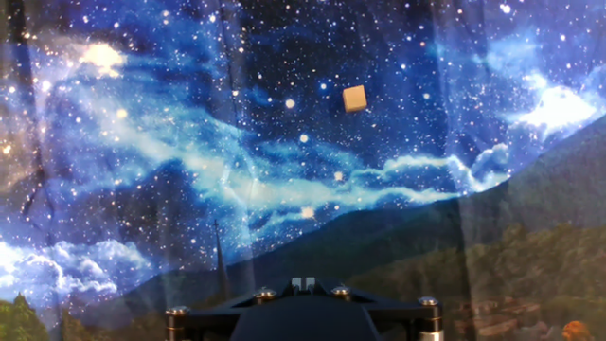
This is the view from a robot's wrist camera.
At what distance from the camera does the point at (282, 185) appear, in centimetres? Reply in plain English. From the lens, the point at (282, 185) is about 43 centimetres away.
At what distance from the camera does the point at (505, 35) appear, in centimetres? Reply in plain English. From the lens, the point at (505, 35) is about 43 centimetres away.
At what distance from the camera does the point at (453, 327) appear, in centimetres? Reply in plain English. From the lens, the point at (453, 327) is about 42 centimetres away.
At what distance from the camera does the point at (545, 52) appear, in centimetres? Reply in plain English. From the lens, the point at (545, 52) is about 43 centimetres away.
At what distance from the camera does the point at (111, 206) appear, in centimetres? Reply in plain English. From the lens, the point at (111, 206) is about 43 centimetres away.
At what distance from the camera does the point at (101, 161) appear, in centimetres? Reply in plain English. From the lens, the point at (101, 161) is about 43 centimetres away.
